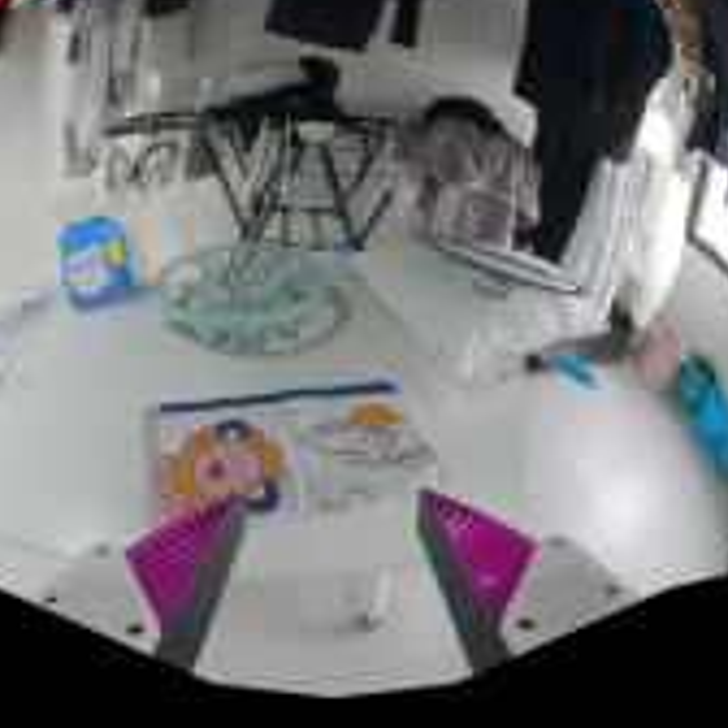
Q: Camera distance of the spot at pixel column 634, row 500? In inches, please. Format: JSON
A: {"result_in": 56.0}
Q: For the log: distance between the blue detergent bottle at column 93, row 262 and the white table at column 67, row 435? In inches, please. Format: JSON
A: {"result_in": 14.0}
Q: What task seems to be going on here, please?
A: Possibly folding or sorting laundry.
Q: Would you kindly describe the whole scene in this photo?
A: A gripper with two magenta, ribbed fingers is held over a white table in a room with a pale tiled floor. On the table are a folded cloth item with a cartoon lion and a cloud, a round pale-blue rack with clips, a blue bottle and a white pillow-like item. Behind the table, dark and light clothes hang around a dark folding frame, and some colourful buckets or pots stand on the right.
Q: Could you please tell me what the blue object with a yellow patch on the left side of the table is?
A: It looks like a plastic bottle of detergent.
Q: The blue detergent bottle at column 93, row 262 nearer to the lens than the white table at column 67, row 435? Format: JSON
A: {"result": false}
